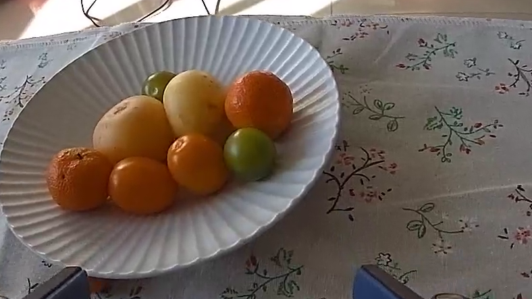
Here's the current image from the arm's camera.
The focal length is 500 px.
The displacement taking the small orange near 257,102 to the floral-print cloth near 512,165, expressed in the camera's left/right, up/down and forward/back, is 0.151 m to the right, 0.035 m down and 0.011 m back.
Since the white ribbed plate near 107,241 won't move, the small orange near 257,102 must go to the left in the image to meet it.
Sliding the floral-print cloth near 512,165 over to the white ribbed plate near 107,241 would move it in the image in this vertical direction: down.
